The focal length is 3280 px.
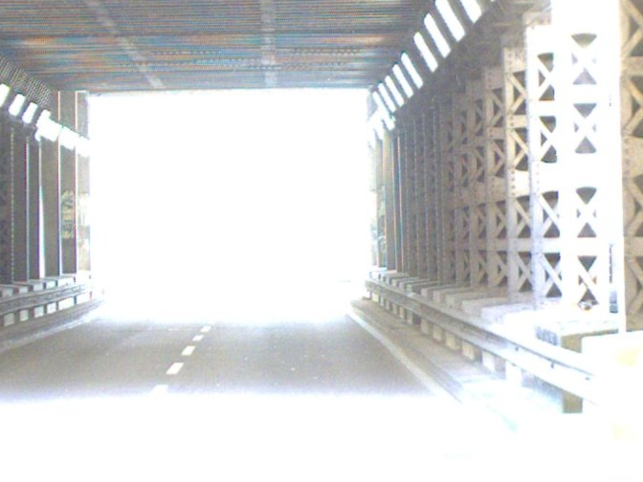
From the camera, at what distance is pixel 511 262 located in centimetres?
4222

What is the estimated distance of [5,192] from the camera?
5432cm

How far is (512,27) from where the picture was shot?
124 ft

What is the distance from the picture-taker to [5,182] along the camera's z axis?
54375 millimetres

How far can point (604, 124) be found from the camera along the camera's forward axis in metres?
28.2

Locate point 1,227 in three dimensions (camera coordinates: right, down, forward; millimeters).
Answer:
(-5299, -231, 54268)

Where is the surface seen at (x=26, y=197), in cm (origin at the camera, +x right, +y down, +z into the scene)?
(-521, -76, 5781)

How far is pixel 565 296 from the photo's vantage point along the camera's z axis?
31.8 meters

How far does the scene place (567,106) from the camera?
3162cm

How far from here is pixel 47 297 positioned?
57320 mm

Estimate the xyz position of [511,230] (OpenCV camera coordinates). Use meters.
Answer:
(2.45, -0.14, 42.21)

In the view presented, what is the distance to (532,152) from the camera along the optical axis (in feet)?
127
